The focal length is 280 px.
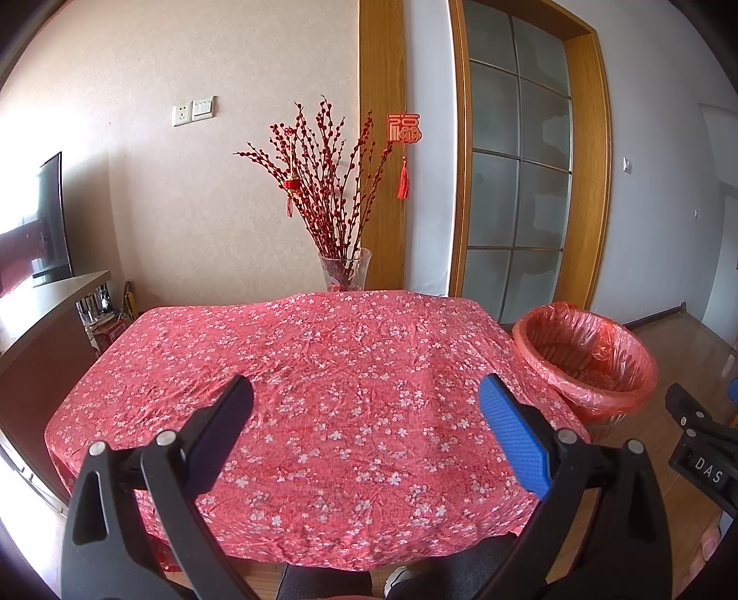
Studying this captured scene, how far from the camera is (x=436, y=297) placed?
529 mm

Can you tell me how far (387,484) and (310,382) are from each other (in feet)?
0.519

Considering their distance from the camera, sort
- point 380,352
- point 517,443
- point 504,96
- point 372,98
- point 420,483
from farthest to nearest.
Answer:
point 504,96, point 372,98, point 380,352, point 420,483, point 517,443

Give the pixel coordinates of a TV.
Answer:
(55, 223)

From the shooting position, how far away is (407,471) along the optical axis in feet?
0.706

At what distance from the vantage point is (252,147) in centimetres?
79.4

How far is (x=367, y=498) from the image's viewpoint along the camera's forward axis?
19.1cm

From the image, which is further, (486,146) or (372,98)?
(486,146)

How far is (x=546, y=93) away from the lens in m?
1.045

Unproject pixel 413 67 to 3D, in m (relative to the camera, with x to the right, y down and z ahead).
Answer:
(0.166, -0.832, 0.744)

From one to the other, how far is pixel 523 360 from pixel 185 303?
115.1cm

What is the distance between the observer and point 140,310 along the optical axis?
3.146 feet

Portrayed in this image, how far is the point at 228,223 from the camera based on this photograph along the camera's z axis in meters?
0.891

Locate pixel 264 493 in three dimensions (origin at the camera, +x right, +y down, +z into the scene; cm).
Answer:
(-8.6, 16.1, 18.7)

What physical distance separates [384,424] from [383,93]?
0.962 m

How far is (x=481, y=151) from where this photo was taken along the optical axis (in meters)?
1.190

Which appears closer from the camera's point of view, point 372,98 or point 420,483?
point 420,483

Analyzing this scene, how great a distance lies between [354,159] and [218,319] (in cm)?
68.6
